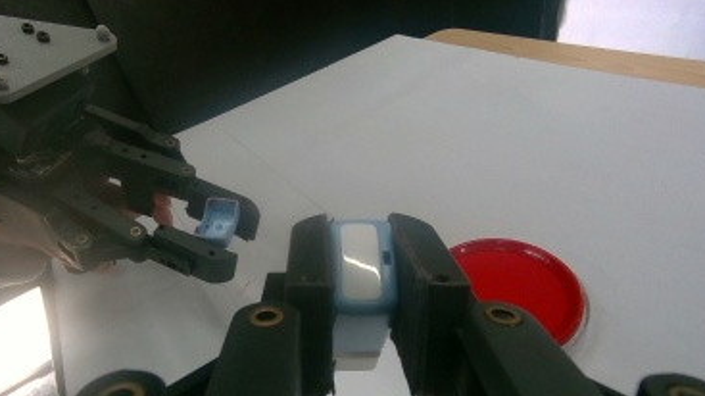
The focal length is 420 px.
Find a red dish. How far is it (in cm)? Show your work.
Pixel: (519, 275)
Edge pixels: (460, 246), (584, 314)
Apparent size = sqrt((584 - 460)**2 + (314 - 246)**2) = 141 px
Actual size ~ 6.9 cm
Distance = focal length * actual size / apparent size = 420 * 6.9 / 141 = 20.6 cm
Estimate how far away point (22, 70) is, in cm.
15.8
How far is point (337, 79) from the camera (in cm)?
50.7
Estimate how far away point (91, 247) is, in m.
0.184
